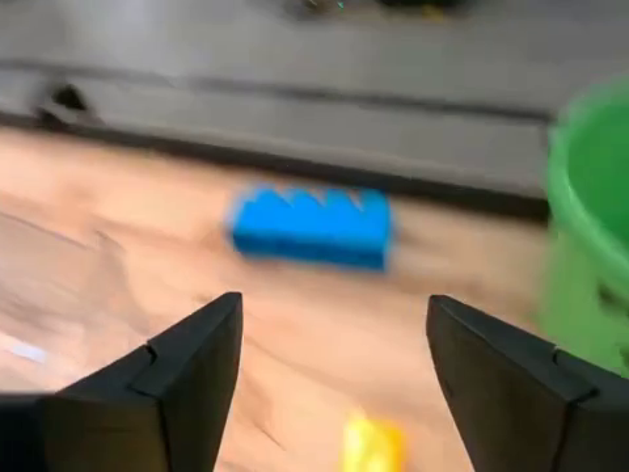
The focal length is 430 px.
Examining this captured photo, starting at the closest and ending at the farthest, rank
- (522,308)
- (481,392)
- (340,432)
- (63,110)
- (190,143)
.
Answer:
(481,392) < (340,432) < (522,308) < (190,143) < (63,110)

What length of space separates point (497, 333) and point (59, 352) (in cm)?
33.5

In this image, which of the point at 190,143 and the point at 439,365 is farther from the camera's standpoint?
the point at 190,143

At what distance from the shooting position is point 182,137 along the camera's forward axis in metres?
0.45

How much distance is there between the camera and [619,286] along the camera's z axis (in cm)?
18.3

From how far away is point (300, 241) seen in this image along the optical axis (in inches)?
13.15

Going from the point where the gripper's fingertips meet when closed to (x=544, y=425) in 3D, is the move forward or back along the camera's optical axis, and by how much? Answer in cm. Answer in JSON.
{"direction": "back", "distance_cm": 4.4}

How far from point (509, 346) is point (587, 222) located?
0.14 metres

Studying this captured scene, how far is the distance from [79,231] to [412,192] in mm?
314

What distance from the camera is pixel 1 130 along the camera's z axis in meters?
0.54

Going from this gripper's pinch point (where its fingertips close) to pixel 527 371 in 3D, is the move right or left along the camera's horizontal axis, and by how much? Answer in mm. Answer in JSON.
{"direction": "right", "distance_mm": 28}

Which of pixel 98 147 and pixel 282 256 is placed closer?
pixel 282 256

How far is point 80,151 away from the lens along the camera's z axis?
0.48 m

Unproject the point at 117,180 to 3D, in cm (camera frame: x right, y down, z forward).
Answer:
(-21.0, -5.9, 44.4)

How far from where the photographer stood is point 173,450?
6.3cm

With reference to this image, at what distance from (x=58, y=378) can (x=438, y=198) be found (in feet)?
1.08

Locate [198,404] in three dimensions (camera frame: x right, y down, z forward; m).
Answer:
(-0.020, 0.029, 0.073)

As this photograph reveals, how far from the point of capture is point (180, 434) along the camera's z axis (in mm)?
65

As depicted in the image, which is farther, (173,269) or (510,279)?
(173,269)

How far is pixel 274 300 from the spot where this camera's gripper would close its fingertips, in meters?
0.22

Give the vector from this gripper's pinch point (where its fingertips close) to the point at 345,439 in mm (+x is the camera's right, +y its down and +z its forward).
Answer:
(13, 105, 149)

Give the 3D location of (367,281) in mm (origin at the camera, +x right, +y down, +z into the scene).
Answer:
(40, 35, 331)

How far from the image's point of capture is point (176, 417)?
0.06 metres

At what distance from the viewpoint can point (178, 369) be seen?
0.214ft

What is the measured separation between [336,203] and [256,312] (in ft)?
0.35

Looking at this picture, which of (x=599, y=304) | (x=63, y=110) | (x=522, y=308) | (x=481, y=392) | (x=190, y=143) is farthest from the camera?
(x=63, y=110)

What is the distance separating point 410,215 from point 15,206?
404 mm
